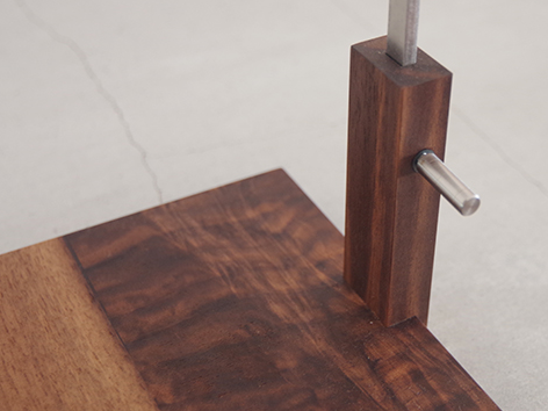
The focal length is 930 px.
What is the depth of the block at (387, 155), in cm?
28.1
